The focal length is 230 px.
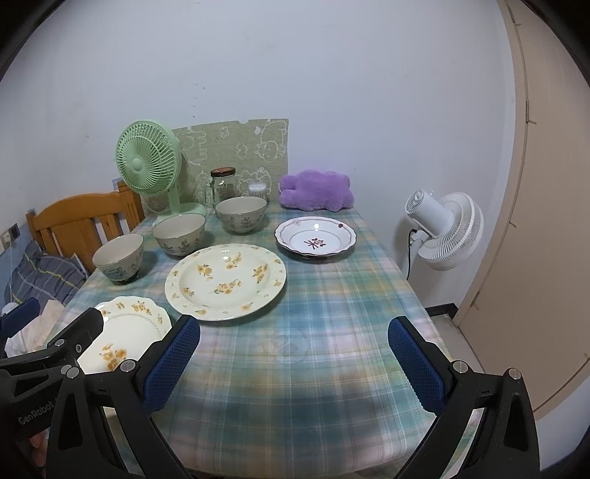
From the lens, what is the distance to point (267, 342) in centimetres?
29.1

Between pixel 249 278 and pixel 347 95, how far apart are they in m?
0.625

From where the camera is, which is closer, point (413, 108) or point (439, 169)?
point (413, 108)

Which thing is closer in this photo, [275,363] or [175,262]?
[275,363]

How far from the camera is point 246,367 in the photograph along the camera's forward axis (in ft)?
0.840

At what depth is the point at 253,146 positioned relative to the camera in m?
0.660

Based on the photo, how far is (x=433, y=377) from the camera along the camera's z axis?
0.200 feet

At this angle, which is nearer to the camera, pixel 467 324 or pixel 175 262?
pixel 175 262

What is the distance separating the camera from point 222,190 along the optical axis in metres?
0.595

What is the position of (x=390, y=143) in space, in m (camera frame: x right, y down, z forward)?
(0.335, -0.376, 0.667)

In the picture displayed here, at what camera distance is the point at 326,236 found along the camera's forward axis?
20.89 inches

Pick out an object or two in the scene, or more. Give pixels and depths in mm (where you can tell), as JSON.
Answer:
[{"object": "bowls", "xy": [119, 258]}, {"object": "dish", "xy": [315, 240], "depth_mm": 519}, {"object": "door", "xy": [535, 221]}]

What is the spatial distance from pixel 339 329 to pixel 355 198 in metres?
0.575

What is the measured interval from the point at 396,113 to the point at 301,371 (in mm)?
791

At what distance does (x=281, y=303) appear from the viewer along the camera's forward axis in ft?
1.165

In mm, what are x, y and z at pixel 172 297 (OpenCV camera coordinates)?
(-186, 69, 310)

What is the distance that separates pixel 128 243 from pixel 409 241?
2.673 ft

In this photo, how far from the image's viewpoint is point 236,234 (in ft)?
1.819
